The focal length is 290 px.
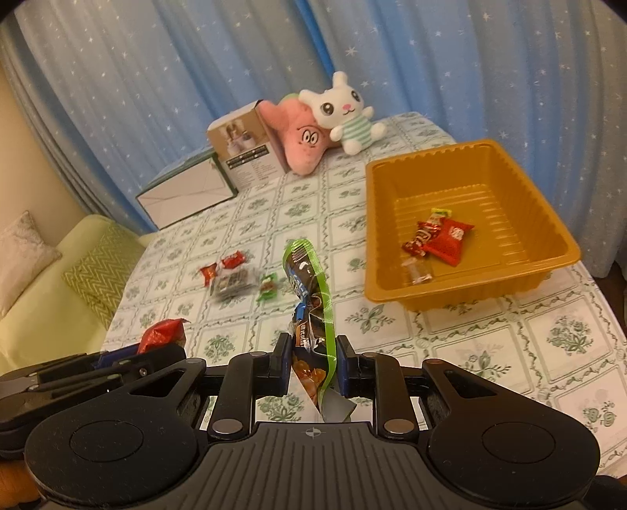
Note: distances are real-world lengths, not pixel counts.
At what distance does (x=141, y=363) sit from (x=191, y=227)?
59.4 cm

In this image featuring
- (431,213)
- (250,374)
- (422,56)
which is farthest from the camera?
(422,56)

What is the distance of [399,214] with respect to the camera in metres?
0.42

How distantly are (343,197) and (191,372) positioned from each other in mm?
454

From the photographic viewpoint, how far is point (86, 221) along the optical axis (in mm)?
1218

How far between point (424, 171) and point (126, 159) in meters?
1.33

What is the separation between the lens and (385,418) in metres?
0.06

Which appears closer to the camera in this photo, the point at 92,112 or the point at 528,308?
the point at 528,308

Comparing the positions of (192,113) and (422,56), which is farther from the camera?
(192,113)

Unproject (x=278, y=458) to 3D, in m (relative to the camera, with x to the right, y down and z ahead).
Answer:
(-0.006, 0.036, 0.048)

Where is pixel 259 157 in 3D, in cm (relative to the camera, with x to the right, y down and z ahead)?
(-12.5, -26.8, 65.0)

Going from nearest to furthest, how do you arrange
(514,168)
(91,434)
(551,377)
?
(91,434)
(551,377)
(514,168)

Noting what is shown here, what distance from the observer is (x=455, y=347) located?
0.25 metres

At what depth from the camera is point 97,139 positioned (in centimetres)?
102.5

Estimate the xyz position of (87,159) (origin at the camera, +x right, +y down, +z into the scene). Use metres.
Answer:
(-1.158, -0.575, 1.098)

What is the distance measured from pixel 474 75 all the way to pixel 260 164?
65.7cm

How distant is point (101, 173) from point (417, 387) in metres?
1.66

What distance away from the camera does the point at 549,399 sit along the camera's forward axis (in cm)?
17.3

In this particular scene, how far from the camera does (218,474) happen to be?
42 millimetres

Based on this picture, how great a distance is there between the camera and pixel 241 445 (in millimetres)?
51

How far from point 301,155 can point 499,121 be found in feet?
2.03

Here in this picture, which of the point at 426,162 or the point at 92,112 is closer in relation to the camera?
the point at 426,162

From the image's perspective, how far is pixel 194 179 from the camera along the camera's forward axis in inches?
26.01
